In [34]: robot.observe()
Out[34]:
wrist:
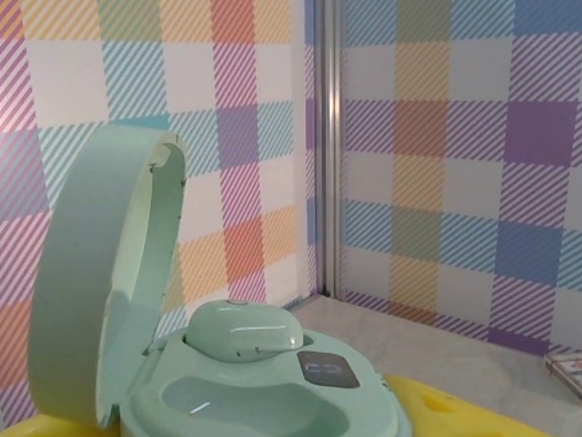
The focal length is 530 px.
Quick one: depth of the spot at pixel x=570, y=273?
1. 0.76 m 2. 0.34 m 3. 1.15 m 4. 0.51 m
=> 1
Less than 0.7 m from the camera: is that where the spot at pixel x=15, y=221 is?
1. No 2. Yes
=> 2
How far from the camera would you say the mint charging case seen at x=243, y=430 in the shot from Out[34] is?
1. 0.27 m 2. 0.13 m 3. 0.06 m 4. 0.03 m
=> 3
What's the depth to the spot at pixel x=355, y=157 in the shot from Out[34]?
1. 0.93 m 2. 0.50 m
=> 1
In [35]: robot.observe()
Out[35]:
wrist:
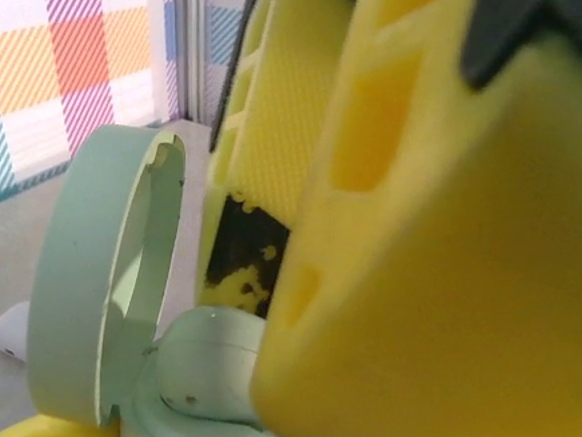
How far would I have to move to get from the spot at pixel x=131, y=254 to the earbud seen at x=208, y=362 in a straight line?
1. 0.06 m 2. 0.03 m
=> 2
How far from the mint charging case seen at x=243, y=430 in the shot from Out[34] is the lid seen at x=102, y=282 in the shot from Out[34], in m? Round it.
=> 0.02 m
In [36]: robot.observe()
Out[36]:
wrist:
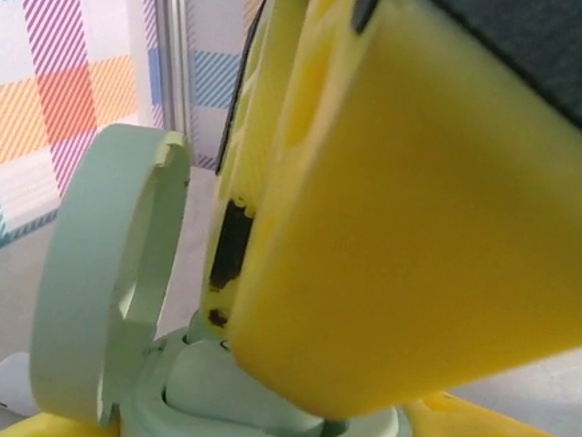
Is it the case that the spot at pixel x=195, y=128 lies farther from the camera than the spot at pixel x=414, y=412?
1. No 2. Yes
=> 2
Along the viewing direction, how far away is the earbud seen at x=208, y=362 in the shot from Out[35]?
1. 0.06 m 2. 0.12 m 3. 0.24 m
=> 1
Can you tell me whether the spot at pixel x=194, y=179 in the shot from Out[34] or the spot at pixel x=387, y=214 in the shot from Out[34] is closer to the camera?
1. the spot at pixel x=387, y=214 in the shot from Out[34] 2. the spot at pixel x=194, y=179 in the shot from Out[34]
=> 2
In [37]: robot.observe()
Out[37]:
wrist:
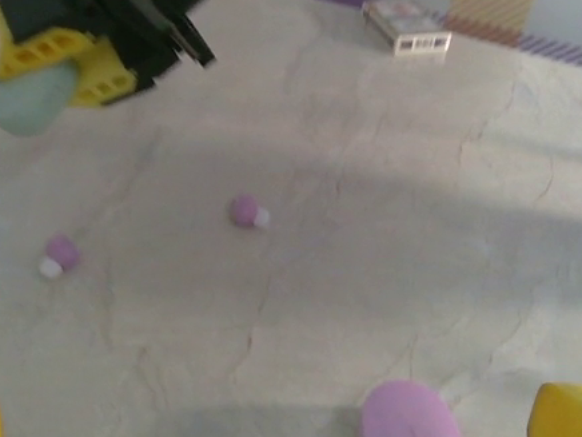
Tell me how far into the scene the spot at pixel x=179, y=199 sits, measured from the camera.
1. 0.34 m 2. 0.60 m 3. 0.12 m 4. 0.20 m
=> 1
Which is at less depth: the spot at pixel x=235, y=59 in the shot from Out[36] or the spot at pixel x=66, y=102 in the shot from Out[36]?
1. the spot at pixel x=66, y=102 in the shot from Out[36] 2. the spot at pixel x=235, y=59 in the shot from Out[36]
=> 1
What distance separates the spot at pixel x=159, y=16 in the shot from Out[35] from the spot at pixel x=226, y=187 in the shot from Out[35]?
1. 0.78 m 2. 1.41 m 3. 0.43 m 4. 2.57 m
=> 1
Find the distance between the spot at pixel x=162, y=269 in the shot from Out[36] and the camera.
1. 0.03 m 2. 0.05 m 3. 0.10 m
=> 3
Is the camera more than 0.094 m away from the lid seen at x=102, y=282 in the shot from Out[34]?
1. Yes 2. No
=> 2
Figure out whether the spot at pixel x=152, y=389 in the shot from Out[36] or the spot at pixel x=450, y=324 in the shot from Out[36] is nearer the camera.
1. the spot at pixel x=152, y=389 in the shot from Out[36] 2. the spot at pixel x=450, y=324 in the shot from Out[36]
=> 2
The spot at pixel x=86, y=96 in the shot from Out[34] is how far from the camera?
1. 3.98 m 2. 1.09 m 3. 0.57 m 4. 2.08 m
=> 3
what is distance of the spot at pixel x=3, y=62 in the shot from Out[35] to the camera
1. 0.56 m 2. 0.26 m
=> 1
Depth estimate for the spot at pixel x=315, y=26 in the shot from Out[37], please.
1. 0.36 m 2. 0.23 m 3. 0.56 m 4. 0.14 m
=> 3
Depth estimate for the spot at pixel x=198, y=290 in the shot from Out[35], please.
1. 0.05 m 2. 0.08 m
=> 2
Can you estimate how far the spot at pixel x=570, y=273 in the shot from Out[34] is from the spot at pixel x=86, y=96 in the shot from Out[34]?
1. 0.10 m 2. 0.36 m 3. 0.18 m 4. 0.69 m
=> 4
